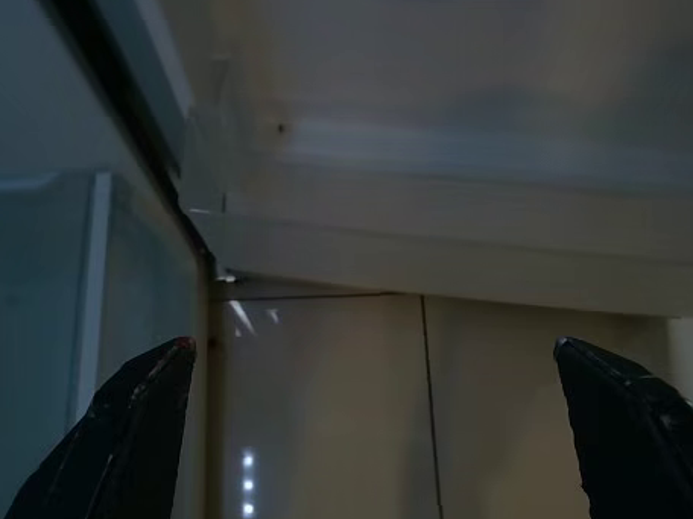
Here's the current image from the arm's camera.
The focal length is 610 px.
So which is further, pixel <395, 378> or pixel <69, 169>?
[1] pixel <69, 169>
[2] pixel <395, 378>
[2] pixel <395, 378>
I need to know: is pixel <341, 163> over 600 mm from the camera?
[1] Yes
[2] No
[2] No
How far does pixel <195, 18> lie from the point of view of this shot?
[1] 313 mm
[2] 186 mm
[1] 313 mm
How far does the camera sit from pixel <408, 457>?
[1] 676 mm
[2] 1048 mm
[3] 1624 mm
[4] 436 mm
[1] 676 mm
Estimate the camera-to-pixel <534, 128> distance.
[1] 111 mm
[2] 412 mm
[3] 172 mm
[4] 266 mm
[2] 412 mm
